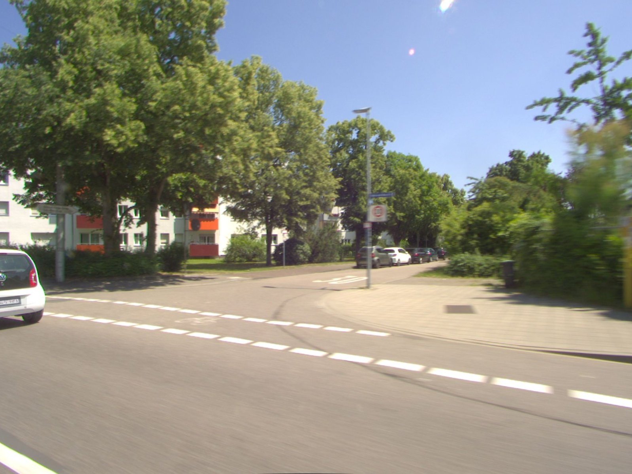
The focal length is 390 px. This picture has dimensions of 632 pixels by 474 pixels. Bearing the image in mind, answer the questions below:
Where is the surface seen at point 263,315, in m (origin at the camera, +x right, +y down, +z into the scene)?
(-1.21, 1.74, 8.91)

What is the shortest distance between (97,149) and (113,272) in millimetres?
5164

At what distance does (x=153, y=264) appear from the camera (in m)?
17.9

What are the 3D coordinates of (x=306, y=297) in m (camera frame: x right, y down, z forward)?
(-0.30, 1.83, 12.15)

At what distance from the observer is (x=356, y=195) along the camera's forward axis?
39175 mm

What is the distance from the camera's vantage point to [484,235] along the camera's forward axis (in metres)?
20.8

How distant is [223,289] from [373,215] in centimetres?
601

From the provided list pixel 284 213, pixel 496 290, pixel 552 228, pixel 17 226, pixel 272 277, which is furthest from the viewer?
pixel 17 226

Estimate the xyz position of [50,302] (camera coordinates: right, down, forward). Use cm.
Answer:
(-499, 118, 713)

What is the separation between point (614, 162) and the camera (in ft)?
31.3

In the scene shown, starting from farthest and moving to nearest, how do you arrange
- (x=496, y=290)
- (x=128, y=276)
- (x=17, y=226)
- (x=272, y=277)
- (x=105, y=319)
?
(x=17, y=226)
(x=272, y=277)
(x=128, y=276)
(x=496, y=290)
(x=105, y=319)

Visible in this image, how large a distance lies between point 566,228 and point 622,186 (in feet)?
4.59

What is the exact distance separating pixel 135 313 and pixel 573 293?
1077 centimetres

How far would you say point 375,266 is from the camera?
92.3 ft

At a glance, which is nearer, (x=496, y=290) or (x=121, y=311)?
(x=121, y=311)

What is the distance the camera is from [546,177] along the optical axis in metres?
21.3

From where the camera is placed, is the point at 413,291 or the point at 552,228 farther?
the point at 413,291

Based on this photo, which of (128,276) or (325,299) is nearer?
(325,299)

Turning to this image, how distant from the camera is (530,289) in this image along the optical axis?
1215 cm

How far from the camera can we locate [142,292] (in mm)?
13239

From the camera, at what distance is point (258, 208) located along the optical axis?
31.0 metres

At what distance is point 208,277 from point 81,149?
7.58 m

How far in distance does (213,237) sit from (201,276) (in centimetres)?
2423
